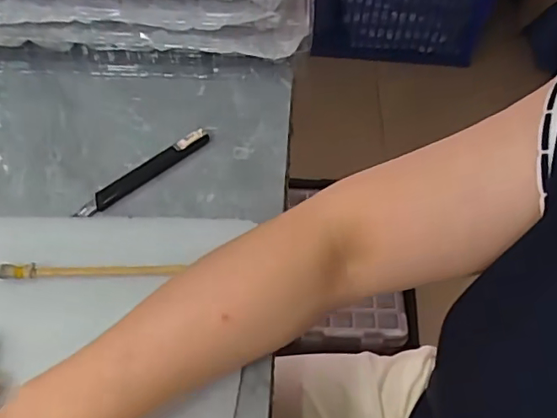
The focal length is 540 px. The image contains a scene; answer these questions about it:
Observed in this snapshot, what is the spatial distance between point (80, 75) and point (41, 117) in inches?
2.72

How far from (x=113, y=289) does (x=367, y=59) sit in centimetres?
173.4

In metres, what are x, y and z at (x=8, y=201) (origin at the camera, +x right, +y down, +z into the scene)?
(-0.232, -0.006, 0.466)

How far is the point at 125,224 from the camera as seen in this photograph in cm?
45.0

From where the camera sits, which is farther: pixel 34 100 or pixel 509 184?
pixel 34 100

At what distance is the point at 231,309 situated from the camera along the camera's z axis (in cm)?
30.0

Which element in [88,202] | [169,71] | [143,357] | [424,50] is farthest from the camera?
[424,50]

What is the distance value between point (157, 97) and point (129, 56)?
5.9 centimetres

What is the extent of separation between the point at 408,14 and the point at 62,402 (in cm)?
191.7

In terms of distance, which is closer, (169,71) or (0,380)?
(0,380)

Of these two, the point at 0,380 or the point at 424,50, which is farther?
the point at 424,50

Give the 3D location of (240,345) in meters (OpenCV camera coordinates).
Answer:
(-0.021, 0.077, 0.304)

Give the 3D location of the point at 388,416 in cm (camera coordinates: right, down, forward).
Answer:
(10.2, 19.3, 50.3)

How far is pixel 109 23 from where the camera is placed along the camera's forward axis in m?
0.543

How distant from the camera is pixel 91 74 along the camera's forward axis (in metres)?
0.579

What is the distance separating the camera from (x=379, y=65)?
196.8 cm

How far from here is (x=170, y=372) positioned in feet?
0.958

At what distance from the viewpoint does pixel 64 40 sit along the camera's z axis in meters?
0.564

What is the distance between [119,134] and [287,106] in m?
0.170

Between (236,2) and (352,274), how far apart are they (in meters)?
0.334

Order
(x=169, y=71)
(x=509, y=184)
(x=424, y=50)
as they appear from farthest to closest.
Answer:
1. (x=424, y=50)
2. (x=169, y=71)
3. (x=509, y=184)

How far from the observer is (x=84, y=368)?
0.952 ft

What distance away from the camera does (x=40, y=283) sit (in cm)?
40.6
